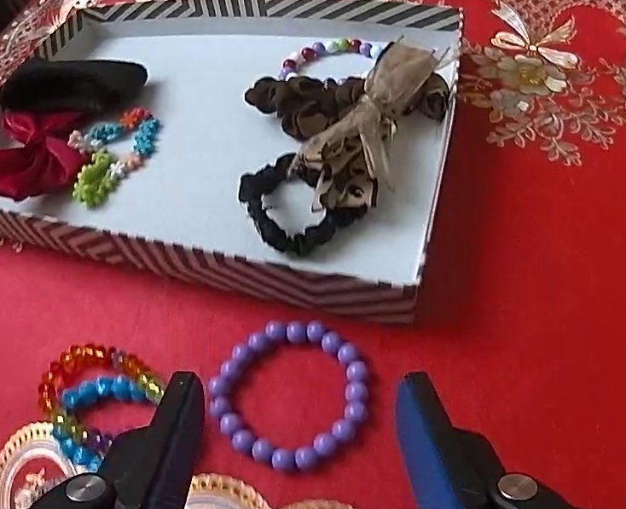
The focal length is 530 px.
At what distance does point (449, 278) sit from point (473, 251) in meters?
0.021

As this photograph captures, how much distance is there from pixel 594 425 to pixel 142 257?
0.222 metres

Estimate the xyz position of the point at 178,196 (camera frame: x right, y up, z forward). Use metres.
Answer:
(-0.077, 0.033, 0.295)

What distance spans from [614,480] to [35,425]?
0.870ft

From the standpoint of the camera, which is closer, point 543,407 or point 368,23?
point 543,407

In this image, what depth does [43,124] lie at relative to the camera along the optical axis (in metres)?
0.332

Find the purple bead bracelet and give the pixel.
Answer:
(297, 395)

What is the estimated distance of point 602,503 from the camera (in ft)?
0.572

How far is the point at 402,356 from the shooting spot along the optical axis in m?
0.225

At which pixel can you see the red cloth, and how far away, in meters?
[585,297], 0.230 meters

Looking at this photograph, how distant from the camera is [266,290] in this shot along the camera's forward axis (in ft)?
0.778

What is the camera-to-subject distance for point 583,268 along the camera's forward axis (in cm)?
23.9

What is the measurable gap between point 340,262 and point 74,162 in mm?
180

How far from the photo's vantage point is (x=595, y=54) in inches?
13.24

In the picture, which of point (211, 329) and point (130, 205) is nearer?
point (211, 329)

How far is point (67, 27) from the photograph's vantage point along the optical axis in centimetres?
39.2

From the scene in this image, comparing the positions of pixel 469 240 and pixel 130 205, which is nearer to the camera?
pixel 469 240

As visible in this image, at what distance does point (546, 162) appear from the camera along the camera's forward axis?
282mm

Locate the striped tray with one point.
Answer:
(201, 258)

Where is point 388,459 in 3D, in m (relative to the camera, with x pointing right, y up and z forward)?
(0.031, -0.083, 0.199)
